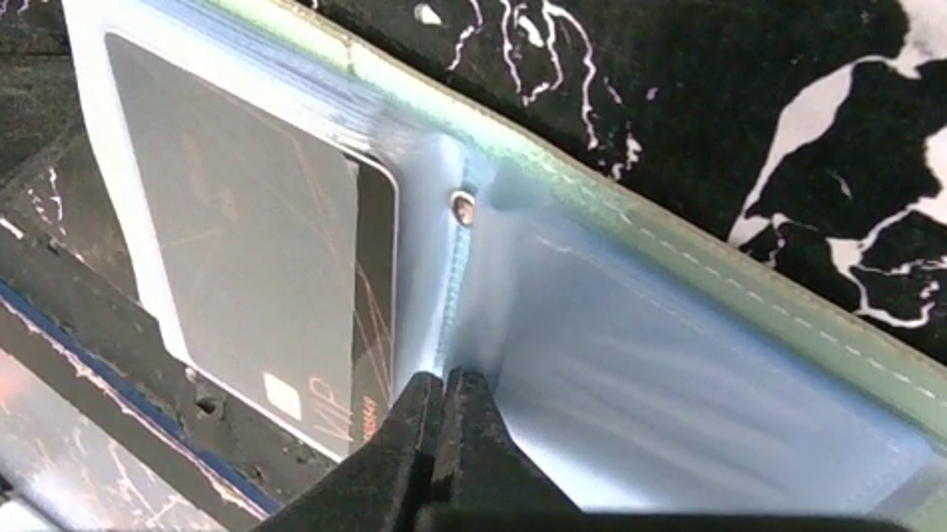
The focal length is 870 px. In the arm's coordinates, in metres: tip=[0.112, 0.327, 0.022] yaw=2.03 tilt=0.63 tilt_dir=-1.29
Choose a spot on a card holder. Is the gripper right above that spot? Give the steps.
Card holder: pixel (680, 399)
Spot straight below the gripper: (473, 358)
Offset right in the image ~ 0.039 m
Offset up in the image ~ 0.023 m (measured parallel to the ground, though from here the point appears below the landing spot)
Image right, in the arm's axes = (cos(yaw), sin(yaw)) = (cos(2.03), sin(2.03)) = (-0.443, 0.896)
Image up, in the arm's axes = (-sin(yaw), cos(yaw)) = (-0.896, -0.443)
Move = offset right * image right + offset up * image up = 0.039 * (-0.443, 0.896) + 0.023 * (-0.896, -0.443) = (-0.038, 0.025) m
Goal = tip + move = (0.112, 0.327) + (-0.038, 0.025) = (0.074, 0.352) m
Distance to move = sqrt((-0.038)**2 + 0.025**2) = 0.045 m
Lined up (within 0.02 m)? 0.045 >= 0.02, so no
